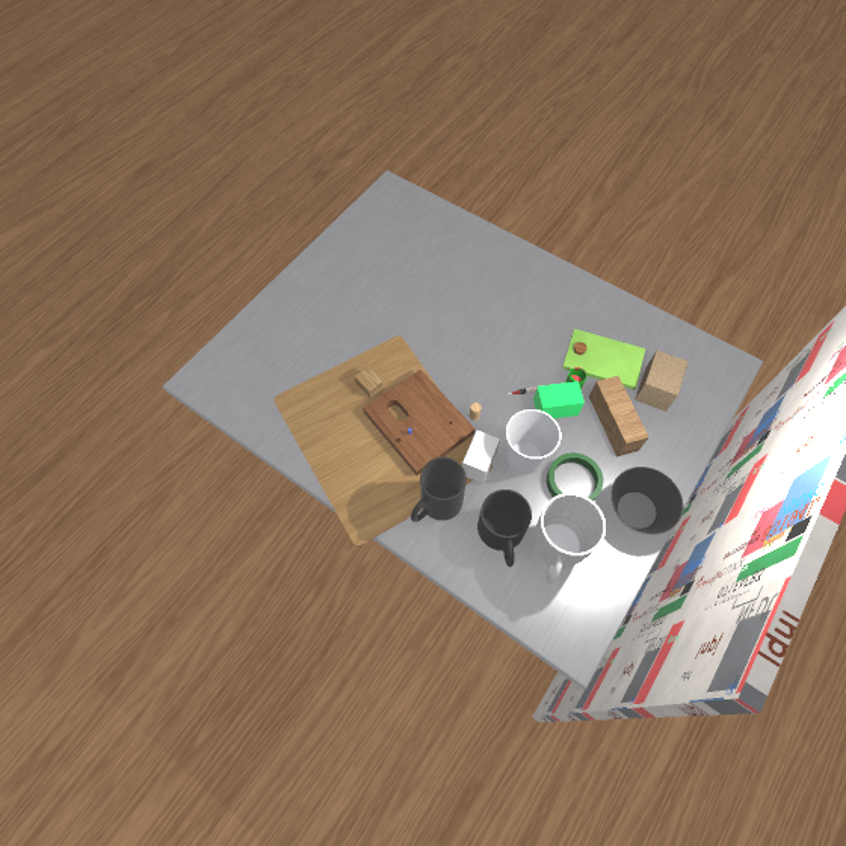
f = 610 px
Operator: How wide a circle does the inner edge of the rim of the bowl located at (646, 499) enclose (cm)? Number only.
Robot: 11.4
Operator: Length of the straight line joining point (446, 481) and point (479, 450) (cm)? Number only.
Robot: 8.3
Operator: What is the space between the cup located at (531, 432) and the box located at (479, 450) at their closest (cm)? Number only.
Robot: 1.1
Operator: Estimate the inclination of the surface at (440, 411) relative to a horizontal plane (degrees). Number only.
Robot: 0
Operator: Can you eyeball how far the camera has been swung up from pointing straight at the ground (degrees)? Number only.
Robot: 27
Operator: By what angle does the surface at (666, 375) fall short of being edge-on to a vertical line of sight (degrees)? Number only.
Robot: 90
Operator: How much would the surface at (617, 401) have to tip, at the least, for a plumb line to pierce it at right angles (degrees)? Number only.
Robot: 1
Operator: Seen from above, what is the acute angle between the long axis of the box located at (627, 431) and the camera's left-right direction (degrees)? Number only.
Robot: 74
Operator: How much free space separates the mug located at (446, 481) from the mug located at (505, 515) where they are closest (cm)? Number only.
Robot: 3.4
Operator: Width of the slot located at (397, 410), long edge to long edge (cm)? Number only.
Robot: 2.5
